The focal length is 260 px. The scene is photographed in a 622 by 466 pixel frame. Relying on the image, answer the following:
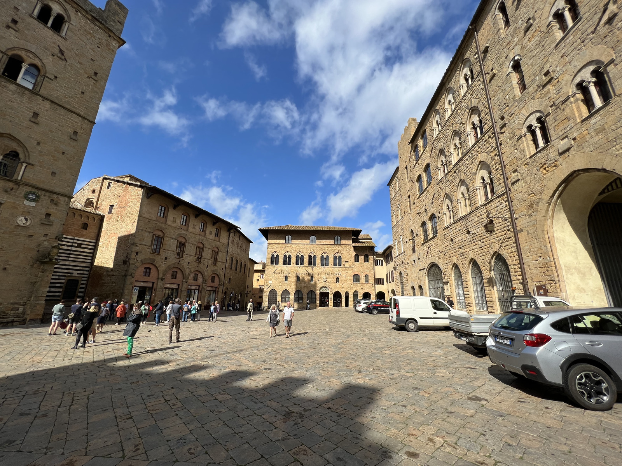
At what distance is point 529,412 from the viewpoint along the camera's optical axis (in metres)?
4.00

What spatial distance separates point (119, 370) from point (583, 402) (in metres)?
9.49

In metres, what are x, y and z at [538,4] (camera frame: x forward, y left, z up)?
(9.89, -8.79, 8.87)

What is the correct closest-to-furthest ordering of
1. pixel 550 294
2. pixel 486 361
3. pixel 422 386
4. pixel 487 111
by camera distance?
pixel 422 386, pixel 486 361, pixel 550 294, pixel 487 111

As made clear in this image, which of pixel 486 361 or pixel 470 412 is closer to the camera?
pixel 470 412

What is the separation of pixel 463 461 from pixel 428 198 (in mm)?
18911

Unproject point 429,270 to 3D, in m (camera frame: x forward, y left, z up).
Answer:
(19.67, -9.11, -2.92)

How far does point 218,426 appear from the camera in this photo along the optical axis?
12.1ft

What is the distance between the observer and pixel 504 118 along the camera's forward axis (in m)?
11.5

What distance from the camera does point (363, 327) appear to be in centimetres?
1526

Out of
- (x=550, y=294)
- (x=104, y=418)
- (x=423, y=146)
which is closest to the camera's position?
(x=104, y=418)

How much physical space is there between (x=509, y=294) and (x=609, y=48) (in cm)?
882

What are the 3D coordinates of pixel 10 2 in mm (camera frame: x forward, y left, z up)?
(14492, 17030, 13084)

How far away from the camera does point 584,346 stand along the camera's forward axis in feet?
13.8

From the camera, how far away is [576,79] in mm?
8391

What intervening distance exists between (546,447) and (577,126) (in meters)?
9.82

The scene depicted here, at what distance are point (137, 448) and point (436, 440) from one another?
3758mm

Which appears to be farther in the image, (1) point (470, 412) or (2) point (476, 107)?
(2) point (476, 107)

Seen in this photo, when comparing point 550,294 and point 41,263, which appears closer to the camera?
point 550,294

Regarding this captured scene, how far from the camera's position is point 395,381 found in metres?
5.54

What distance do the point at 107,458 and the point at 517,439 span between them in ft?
16.4

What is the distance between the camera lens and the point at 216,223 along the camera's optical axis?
30.2 meters

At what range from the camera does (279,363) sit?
7.17 metres
